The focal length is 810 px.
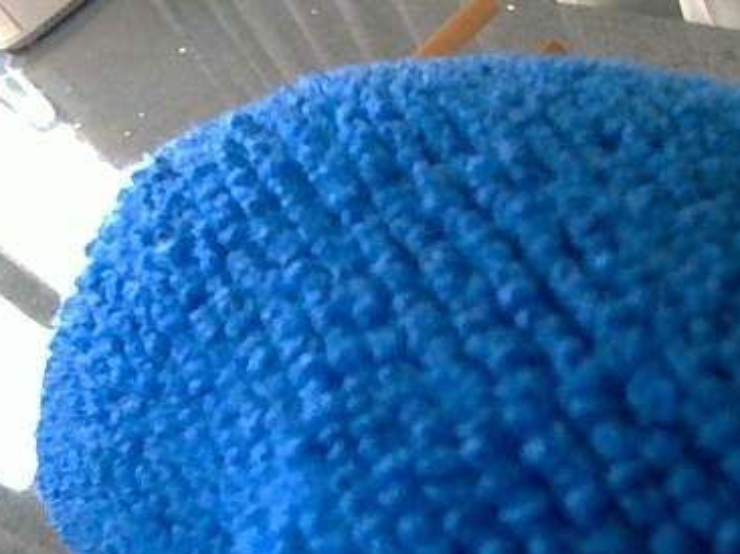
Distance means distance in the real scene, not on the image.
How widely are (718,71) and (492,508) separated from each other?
53.5 centimetres

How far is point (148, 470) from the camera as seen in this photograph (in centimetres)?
9.4

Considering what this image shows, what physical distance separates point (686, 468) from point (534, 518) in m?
0.013

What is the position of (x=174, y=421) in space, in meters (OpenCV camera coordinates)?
(-0.021, 0.016, 0.091)

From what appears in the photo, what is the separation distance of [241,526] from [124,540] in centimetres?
2.7

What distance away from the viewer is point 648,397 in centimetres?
6.4

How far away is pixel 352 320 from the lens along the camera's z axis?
8.0 cm

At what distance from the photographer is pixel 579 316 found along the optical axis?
0.070m

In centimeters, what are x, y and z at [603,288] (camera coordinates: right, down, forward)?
(2.1, 0.1, 7.1)

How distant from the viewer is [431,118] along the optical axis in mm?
92

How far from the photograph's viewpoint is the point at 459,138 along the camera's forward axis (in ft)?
0.291

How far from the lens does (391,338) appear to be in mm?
76

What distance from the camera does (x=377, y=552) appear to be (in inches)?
2.58

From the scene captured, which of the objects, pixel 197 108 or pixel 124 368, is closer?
pixel 124 368

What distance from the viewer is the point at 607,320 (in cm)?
6.9

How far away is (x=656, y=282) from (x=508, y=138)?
0.081 feet

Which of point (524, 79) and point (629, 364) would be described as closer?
point (629, 364)

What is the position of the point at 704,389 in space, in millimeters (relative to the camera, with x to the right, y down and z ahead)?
(28, 9, 63)

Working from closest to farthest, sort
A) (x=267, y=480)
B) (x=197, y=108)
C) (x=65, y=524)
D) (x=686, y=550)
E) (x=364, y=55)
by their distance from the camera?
(x=686, y=550), (x=267, y=480), (x=65, y=524), (x=364, y=55), (x=197, y=108)

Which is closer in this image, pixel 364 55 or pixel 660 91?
pixel 660 91

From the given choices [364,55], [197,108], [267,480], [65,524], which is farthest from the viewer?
[197,108]

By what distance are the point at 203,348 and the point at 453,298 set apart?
0.097 ft
